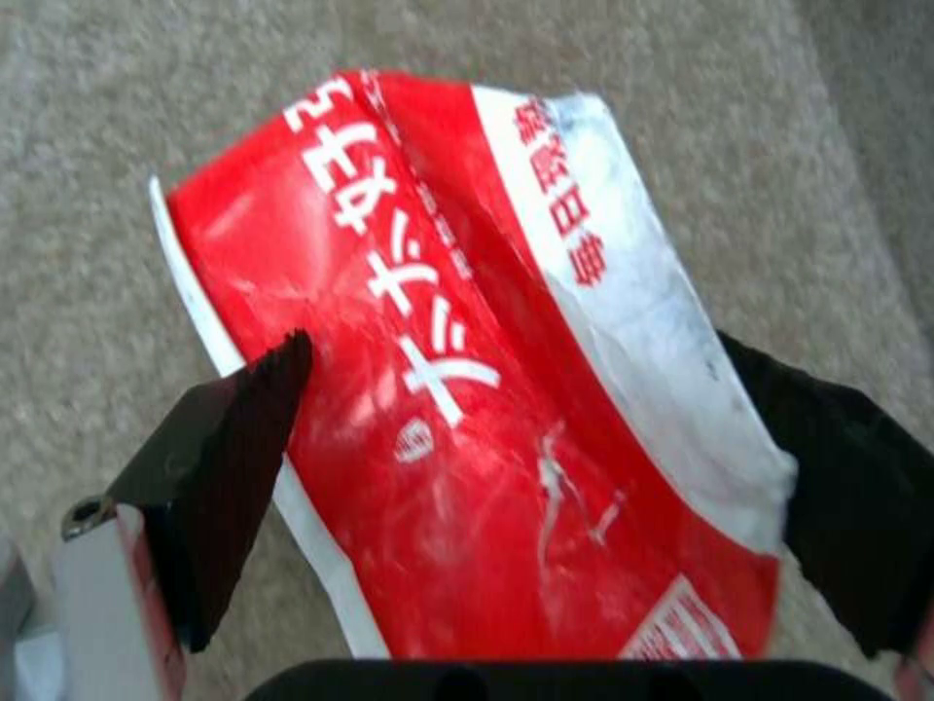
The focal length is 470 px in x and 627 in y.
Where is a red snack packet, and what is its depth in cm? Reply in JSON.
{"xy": [536, 468], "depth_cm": 12.0}
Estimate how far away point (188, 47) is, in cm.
13.7
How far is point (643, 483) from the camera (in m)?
0.11
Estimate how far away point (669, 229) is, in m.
0.17
